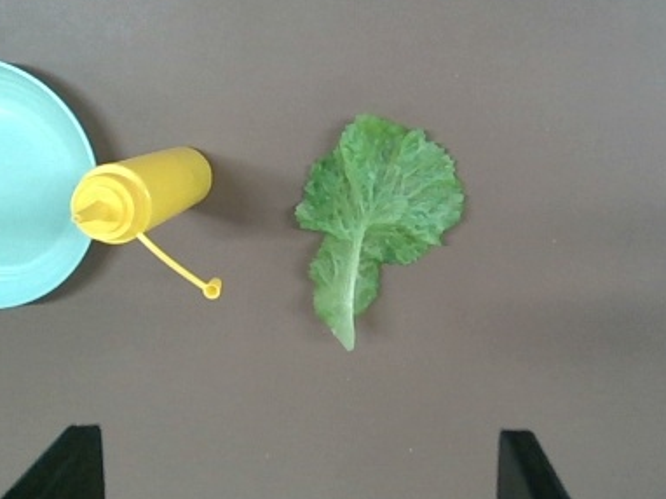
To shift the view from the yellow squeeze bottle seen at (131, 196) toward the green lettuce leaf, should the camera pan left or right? right
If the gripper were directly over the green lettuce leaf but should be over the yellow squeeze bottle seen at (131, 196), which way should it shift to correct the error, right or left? left
